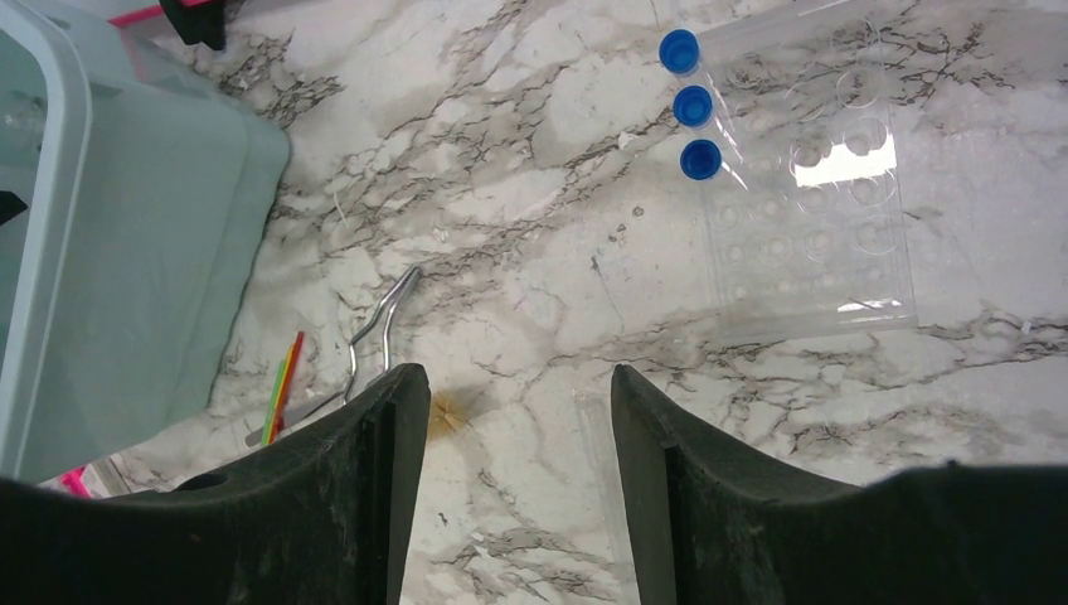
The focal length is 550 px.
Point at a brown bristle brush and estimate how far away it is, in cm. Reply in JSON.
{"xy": [446, 409], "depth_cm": 34.3}
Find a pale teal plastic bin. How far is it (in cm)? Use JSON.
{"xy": [127, 251], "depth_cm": 29.1}
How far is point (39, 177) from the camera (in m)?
0.239
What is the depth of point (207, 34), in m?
0.371
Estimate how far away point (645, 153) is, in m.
0.275
